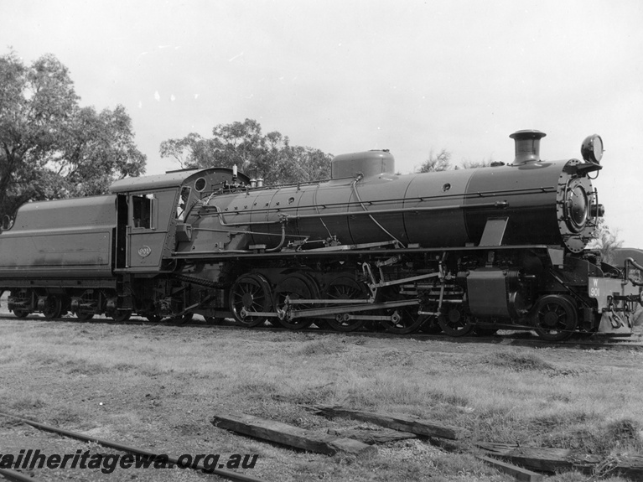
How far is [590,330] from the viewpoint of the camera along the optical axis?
11290 millimetres

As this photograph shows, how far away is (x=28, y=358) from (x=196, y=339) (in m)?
3.42

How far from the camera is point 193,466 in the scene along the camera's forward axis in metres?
4.94

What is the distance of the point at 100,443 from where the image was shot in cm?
560

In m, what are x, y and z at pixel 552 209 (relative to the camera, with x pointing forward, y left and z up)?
(11.16, -3.98, 0.55)

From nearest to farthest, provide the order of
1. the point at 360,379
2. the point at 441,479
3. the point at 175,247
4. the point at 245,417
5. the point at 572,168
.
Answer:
the point at 441,479 < the point at 245,417 < the point at 360,379 < the point at 572,168 < the point at 175,247

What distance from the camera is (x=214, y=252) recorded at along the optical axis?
49.8 feet

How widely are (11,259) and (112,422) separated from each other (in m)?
14.9

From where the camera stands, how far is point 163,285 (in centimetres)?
1659

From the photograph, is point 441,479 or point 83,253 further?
point 83,253

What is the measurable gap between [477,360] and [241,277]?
7270 mm

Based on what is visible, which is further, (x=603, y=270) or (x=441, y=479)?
(x=603, y=270)

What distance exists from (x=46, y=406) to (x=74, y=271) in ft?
36.3

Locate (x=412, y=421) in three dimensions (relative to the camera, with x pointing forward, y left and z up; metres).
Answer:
(5.73, -0.81, -1.60)

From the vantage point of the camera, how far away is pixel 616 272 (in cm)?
1224

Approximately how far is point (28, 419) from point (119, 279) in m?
10.7

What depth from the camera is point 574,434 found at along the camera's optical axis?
5.35 m

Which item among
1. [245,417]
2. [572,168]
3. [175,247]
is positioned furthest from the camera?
[175,247]

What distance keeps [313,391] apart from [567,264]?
6074 millimetres

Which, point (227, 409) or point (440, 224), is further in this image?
point (440, 224)

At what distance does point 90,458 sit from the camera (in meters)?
5.23

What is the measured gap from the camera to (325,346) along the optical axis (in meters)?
10.6

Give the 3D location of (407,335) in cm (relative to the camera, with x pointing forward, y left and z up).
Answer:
(1244, -167, -183)
